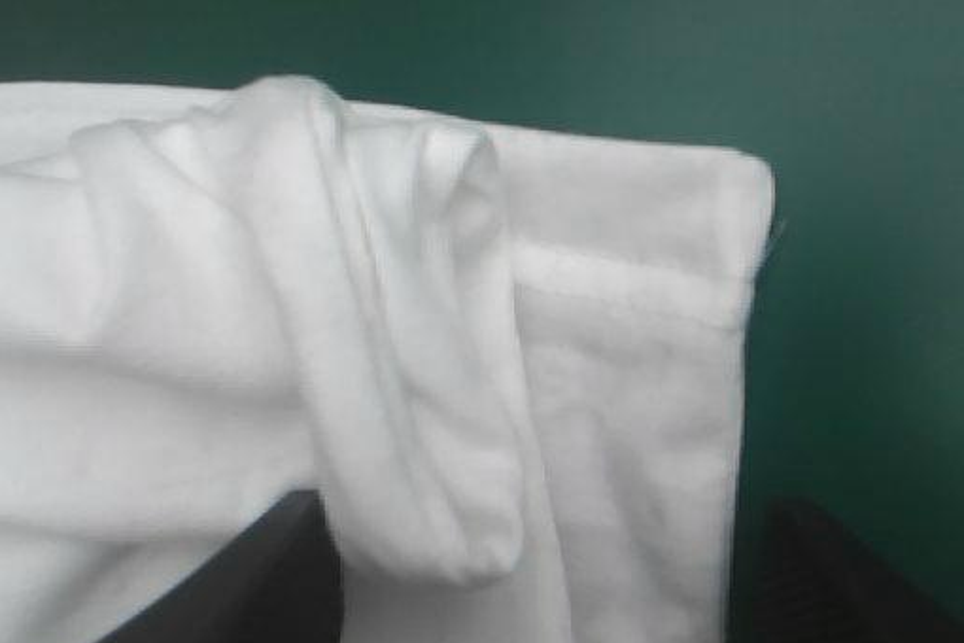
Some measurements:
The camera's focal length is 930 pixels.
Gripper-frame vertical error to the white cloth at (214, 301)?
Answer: Go 3.2 cm up.
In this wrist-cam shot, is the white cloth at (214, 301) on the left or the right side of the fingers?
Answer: From what I can see, left.
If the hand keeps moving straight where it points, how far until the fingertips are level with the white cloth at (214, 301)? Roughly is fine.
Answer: Roughly 1 centimetre ahead of the tips.
